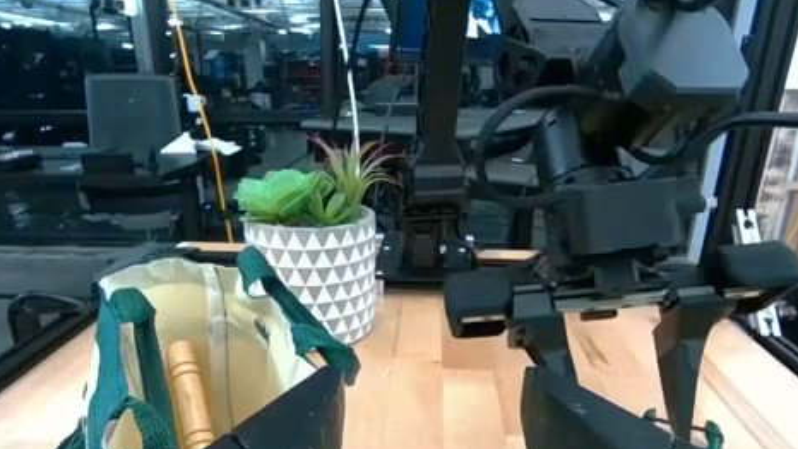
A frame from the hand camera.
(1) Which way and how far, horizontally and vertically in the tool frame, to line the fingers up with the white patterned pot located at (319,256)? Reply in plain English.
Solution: In gripper coordinates, pointing the fingers straight at the white patterned pot located at (319,256) calls for a shift of 0.069 m left and 0.090 m down.
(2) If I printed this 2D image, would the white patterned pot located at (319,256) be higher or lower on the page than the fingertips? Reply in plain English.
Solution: The white patterned pot located at (319,256) is higher in the 2D image.
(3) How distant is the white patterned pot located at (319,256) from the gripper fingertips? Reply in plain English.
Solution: The Euclidean distance from the gripper fingertips to the white patterned pot located at (319,256) is 0.420 m.
